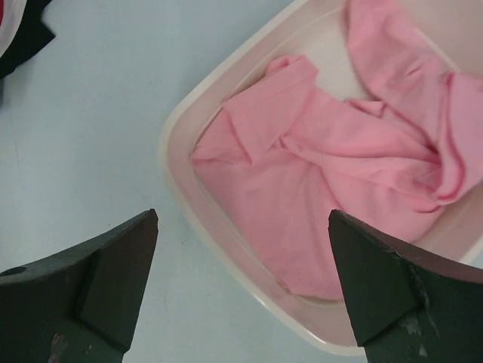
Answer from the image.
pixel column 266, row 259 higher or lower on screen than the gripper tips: lower
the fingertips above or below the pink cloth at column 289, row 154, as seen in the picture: below
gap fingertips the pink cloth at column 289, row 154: 0.201 m
